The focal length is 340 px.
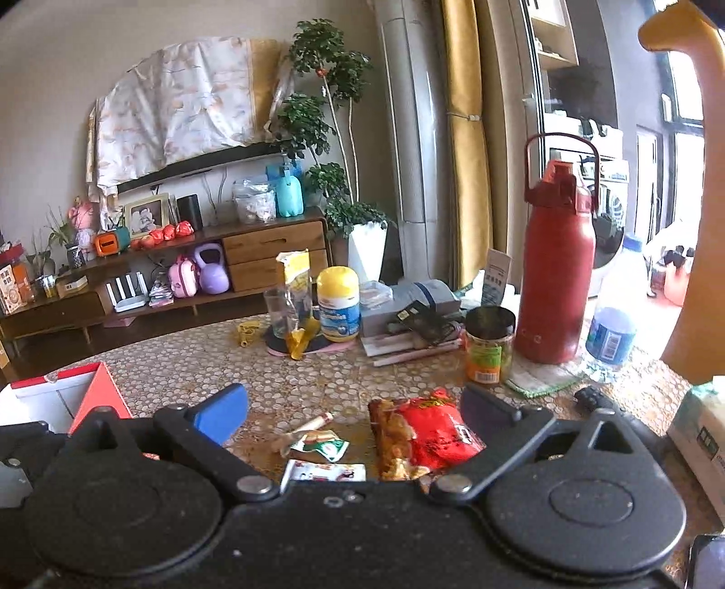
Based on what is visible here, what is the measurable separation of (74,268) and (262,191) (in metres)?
1.275

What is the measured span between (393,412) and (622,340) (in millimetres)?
288

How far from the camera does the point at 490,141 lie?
1296 millimetres

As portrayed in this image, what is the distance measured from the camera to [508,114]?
1.145 metres

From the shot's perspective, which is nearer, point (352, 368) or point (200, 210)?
point (352, 368)

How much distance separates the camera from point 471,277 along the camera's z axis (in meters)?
1.546

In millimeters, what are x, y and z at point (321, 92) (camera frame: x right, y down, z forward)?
(-171, -1065, 1413)

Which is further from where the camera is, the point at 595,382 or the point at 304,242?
the point at 304,242

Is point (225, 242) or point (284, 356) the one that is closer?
point (284, 356)

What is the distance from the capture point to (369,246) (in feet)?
5.413

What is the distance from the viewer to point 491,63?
1.079 metres

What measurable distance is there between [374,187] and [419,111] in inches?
19.03

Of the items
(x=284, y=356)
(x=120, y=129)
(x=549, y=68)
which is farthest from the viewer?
(x=549, y=68)

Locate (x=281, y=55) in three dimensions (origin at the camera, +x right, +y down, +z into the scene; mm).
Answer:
(-392, -1318, 1361)

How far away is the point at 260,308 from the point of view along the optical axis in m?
1.716

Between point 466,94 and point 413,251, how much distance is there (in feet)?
2.688

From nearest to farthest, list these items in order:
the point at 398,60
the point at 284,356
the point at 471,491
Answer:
the point at 471,491, the point at 284,356, the point at 398,60

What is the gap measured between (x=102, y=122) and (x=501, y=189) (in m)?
2.136

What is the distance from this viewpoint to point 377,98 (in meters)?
1.473

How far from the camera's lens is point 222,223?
1781 millimetres

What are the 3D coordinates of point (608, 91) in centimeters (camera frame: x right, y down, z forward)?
(144.7, -125.1, 122.0)

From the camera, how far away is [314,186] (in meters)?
1.634

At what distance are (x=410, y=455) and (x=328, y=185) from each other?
5.098ft
